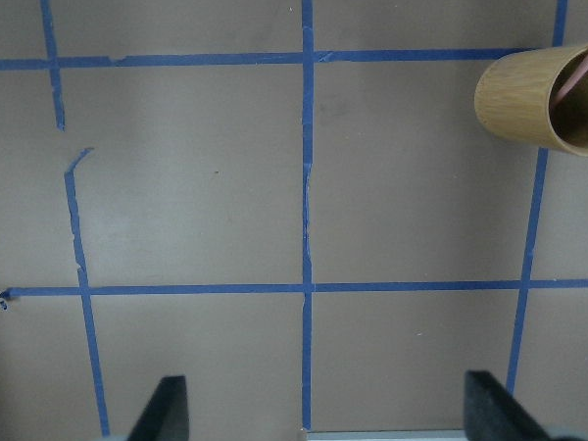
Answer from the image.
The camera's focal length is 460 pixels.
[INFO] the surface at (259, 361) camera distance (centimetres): 52.5
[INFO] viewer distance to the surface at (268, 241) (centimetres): 48.4
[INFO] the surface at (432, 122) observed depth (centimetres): 45.1
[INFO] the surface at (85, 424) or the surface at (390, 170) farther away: surface at (85, 424)
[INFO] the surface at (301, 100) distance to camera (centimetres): 44.4
